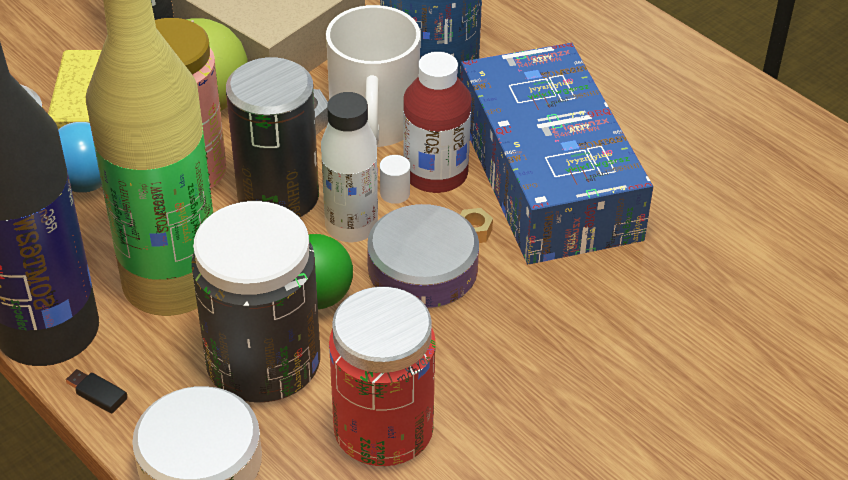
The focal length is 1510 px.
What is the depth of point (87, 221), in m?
1.207
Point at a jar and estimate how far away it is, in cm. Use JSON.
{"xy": [382, 376], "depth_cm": 97.1}
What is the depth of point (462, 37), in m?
1.278
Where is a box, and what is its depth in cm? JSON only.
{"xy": [555, 154], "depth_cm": 117.7}
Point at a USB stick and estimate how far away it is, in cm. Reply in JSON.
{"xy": [97, 390], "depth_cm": 107.7}
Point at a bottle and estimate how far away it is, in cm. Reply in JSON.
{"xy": [437, 125], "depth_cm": 118.1}
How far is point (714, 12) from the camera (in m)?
2.879
